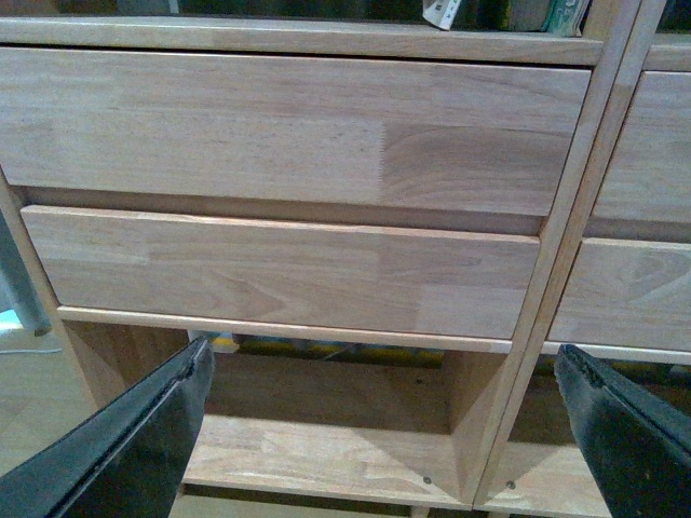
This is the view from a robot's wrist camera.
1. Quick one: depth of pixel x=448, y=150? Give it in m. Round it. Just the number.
0.38
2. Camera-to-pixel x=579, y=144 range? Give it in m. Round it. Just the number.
0.37
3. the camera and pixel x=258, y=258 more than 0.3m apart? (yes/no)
yes
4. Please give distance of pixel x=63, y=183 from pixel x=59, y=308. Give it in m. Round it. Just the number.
0.18
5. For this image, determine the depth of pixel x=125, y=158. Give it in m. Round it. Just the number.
0.41
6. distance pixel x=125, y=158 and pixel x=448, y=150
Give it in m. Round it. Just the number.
0.30
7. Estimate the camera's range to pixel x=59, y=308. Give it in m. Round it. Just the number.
0.53
